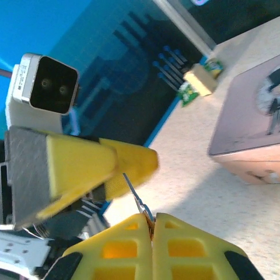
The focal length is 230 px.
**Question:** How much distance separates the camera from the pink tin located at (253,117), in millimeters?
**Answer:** I'd say 303 millimeters.

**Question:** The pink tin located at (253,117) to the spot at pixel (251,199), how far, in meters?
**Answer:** Around 0.123 meters, point to point.

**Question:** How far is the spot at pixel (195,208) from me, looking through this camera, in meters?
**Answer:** It's 0.410 meters away.

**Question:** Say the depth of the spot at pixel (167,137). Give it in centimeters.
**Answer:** About 68.0 centimeters from the camera.

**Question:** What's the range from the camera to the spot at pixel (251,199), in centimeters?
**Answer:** Looks like 32.9 centimeters.

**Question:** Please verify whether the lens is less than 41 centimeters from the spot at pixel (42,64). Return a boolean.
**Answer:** True

